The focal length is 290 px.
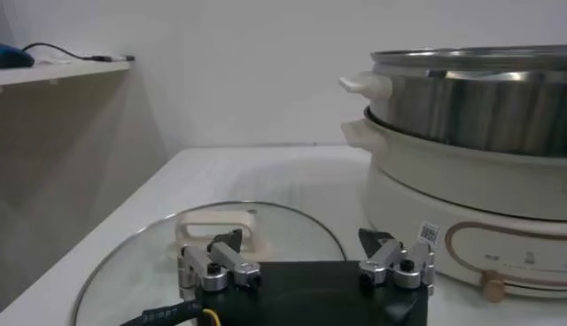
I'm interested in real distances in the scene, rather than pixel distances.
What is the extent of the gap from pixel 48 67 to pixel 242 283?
0.53 metres

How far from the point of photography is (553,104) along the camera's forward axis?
204 millimetres

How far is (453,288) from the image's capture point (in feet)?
0.96

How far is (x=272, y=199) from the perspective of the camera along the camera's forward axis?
476 millimetres

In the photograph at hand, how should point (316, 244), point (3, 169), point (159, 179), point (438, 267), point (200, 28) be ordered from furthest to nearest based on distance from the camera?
point (3, 169) > point (200, 28) > point (159, 179) > point (316, 244) > point (438, 267)

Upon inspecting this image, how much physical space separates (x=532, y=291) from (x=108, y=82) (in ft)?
2.69

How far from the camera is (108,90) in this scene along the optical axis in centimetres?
68.3

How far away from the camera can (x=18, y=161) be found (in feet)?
2.50

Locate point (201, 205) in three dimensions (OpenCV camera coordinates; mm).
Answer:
(-135, 63, 465)

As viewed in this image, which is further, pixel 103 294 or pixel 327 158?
pixel 327 158

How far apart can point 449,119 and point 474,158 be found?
0.04 meters

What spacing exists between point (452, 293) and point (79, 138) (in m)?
0.84

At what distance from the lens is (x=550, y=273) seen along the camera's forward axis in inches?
9.76

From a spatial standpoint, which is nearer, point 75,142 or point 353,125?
point 353,125

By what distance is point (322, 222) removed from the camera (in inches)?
16.09

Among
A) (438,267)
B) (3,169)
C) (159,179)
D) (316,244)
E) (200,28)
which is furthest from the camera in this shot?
(3,169)

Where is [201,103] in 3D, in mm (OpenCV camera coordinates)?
(-201, -148, 688)

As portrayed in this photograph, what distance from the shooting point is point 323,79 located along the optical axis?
0.66 meters

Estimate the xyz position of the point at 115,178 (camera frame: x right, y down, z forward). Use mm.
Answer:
(-456, 34, 772)

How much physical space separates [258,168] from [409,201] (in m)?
0.35

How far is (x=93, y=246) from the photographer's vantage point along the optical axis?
1.241 ft

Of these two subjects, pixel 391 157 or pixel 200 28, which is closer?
pixel 391 157

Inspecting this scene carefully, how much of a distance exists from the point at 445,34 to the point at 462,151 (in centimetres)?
48.9
